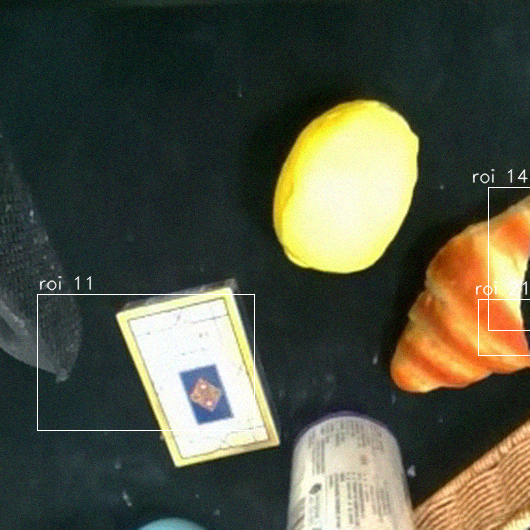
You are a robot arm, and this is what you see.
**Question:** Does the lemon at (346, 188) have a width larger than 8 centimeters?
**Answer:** nope

